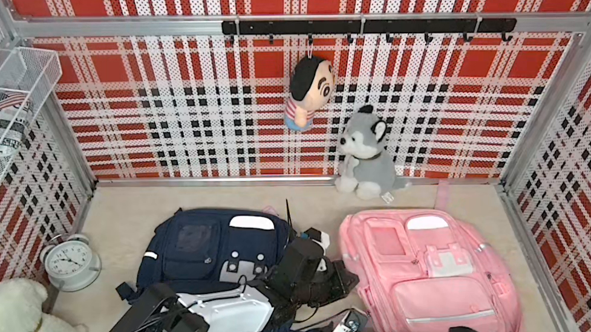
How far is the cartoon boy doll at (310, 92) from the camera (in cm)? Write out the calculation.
Actual size ≈ 15.1 cm
Endpoints: (306, 128), (313, 57)
Size in the image = √((313 − 306)² + (128 − 57)²) = 71 px
Focal length ≈ 440 px
Depth = focal length × actual size ÷ size in the image = 440 × 15.1 ÷ 71 = 93.6 cm
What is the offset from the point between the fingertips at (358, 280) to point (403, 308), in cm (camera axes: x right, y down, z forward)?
8.7, 5.2, -1.7
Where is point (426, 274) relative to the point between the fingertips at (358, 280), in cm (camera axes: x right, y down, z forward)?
15.9, -0.5, 6.5
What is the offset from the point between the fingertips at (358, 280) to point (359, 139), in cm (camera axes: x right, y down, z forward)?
3.4, -32.2, 18.3
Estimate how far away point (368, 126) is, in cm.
107.1
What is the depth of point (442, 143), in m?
1.213
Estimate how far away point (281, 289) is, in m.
0.747
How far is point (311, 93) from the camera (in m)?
0.929
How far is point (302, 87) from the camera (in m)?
0.922
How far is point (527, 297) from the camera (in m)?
0.993
